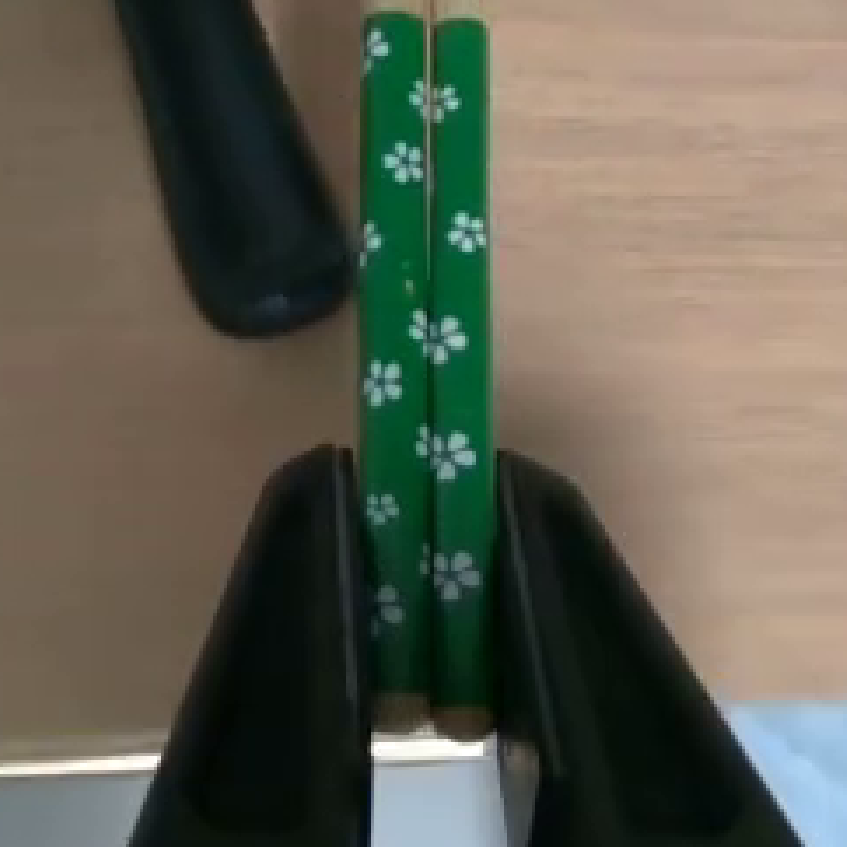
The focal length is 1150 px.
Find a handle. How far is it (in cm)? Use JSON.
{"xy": [264, 253], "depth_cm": 17.1}
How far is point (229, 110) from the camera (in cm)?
17.4
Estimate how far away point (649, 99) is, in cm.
20.1
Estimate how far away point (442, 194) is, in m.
0.141
